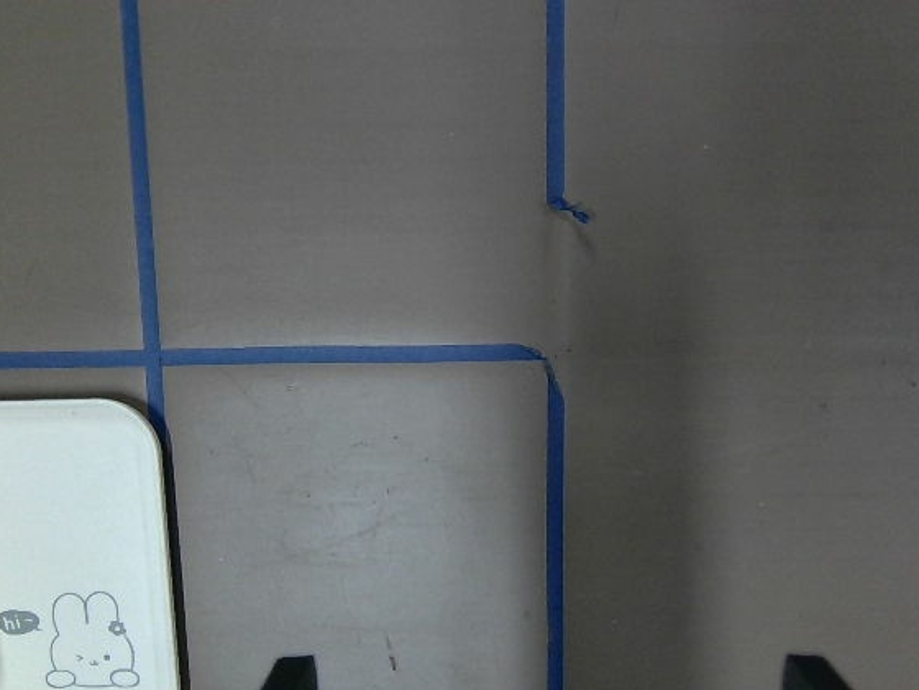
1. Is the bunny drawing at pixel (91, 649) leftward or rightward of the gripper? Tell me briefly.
Compared with the jaws, the bunny drawing at pixel (91, 649) is off to the left.
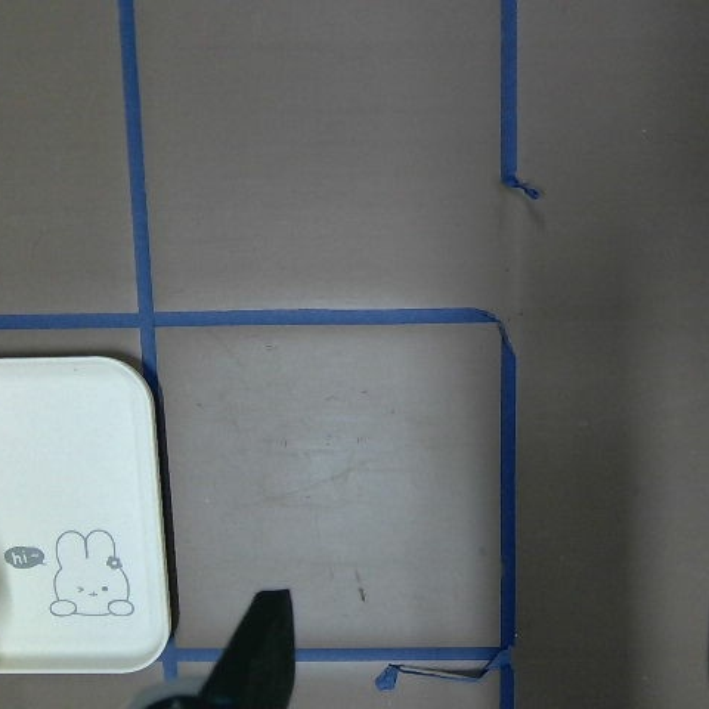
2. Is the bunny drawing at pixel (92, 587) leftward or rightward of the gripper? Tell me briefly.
Compared with the jaws, the bunny drawing at pixel (92, 587) is off to the left.
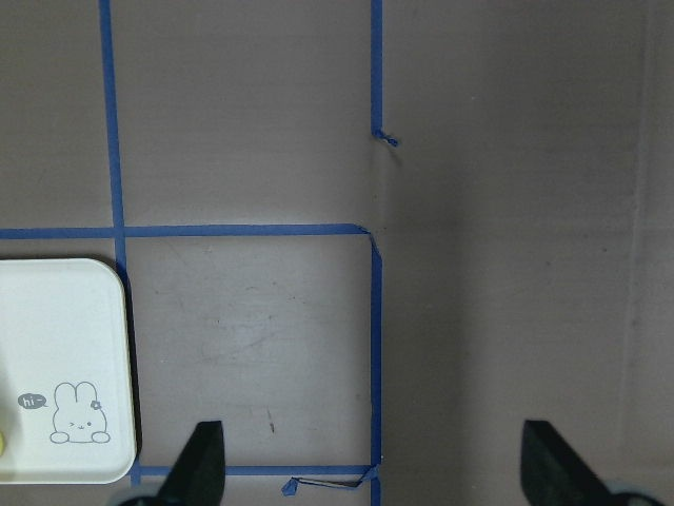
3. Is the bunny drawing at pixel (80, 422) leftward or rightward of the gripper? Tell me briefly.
Compared with the jaws, the bunny drawing at pixel (80, 422) is off to the left.
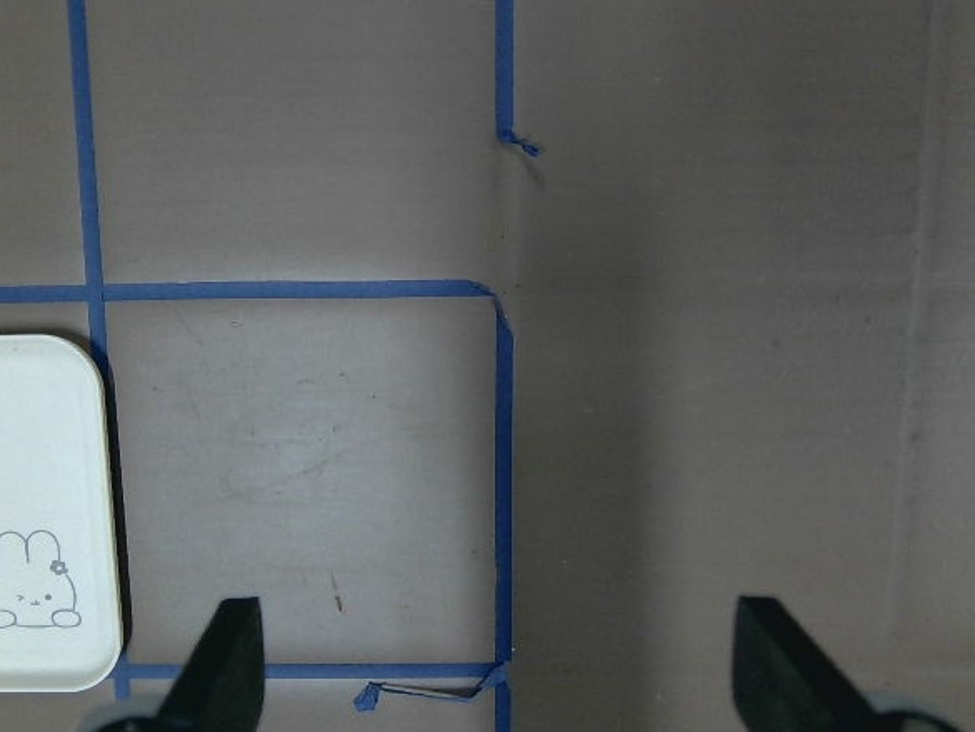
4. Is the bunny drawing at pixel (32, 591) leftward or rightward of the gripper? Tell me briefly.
Compared with the jaws, the bunny drawing at pixel (32, 591) is off to the left.
